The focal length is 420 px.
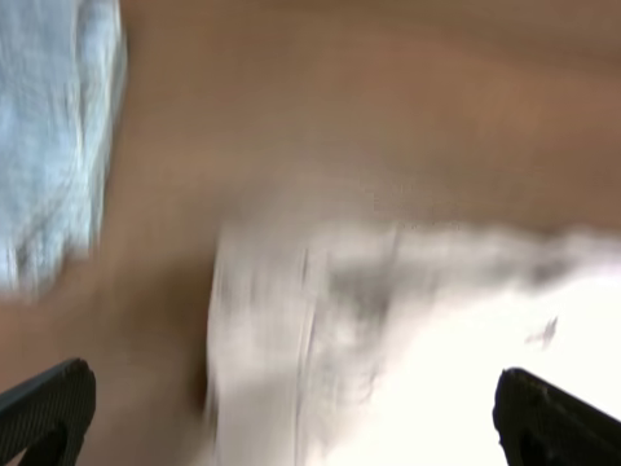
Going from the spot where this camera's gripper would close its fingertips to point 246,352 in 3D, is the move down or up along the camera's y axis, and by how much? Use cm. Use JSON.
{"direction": "down", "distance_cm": 4.9}

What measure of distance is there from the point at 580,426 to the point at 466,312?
0.27 m

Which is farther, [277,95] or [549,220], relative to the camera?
[549,220]

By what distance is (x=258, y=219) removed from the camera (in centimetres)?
30.6

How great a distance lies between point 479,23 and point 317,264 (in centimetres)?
25.0

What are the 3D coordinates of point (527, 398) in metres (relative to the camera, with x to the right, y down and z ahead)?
(0.043, 0.033, 0.084)

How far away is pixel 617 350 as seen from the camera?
1.132ft

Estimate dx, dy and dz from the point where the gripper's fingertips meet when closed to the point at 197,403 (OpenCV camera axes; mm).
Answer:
(-72, 80, 184)

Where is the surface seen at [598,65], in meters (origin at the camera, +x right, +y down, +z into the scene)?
(0.262, -0.153, 0.387)

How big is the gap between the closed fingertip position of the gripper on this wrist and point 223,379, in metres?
0.21

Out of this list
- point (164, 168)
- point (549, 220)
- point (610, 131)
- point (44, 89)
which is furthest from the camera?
point (610, 131)

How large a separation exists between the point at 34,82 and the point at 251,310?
7.87 inches

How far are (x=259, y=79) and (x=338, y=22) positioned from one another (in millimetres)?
85

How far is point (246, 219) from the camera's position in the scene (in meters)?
0.30

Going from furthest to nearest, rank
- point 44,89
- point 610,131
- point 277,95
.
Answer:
point 610,131 → point 277,95 → point 44,89

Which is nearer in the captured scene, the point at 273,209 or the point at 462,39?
the point at 273,209

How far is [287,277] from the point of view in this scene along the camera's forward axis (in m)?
0.30

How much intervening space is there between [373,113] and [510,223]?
0.468 ft

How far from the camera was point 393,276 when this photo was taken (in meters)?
0.32

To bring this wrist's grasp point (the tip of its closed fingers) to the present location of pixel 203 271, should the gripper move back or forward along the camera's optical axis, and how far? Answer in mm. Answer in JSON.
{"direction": "forward", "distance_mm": 198}

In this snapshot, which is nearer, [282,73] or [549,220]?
[282,73]

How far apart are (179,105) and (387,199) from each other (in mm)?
172

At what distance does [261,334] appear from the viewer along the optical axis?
294 mm

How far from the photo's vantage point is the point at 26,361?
0.26 metres

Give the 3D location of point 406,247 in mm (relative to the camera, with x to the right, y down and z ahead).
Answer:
(74, 12, 325)

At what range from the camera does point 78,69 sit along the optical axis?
0.25m

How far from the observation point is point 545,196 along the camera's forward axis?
0.35m
